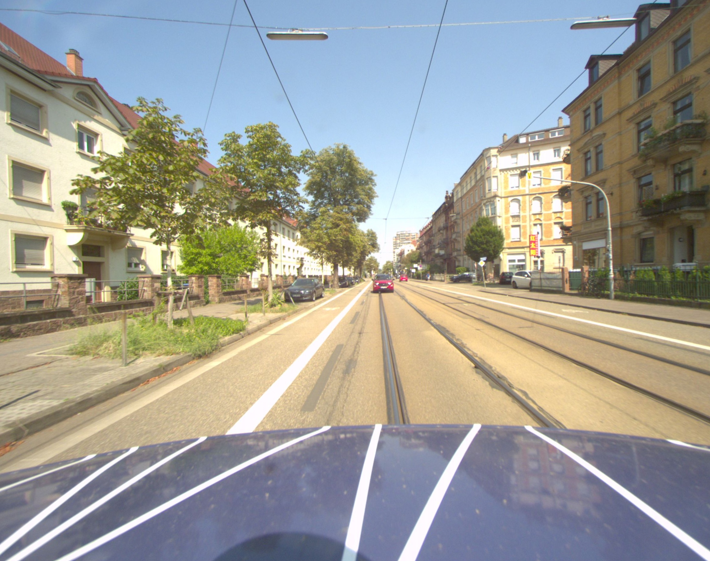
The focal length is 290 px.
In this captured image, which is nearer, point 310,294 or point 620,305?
point 620,305

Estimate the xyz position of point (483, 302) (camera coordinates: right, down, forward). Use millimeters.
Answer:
(6522, 1115, 14191)

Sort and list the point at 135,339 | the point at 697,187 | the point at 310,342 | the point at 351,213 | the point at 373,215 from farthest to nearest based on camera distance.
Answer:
1. the point at 373,215
2. the point at 351,213
3. the point at 697,187
4. the point at 310,342
5. the point at 135,339

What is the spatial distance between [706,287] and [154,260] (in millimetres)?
27971

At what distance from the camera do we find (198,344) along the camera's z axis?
256 inches

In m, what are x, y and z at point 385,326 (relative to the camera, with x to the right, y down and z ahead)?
(1.02, 1.46, 9.16)

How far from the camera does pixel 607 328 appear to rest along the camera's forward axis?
7373 mm

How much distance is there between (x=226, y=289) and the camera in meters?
18.5

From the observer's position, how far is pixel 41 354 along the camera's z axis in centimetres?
675

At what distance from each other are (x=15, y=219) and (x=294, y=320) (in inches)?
481

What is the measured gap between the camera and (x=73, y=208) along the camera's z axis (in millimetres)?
14823

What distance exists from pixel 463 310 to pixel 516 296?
8.22 m

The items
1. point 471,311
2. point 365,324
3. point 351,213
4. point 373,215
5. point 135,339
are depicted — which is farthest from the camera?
point 373,215

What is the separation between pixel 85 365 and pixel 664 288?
18.3m

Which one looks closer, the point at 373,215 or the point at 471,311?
the point at 471,311

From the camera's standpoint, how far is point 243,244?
23.9 m

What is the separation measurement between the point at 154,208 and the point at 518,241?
44.2 metres

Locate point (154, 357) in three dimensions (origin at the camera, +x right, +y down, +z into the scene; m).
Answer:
(-3.91, 1.52, 6.14)

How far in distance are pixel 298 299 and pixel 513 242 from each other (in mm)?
35794

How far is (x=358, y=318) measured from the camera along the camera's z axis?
11112 mm

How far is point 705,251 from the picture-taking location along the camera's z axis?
13.8m

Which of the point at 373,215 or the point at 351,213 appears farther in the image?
the point at 373,215

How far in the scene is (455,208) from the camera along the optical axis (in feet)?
205
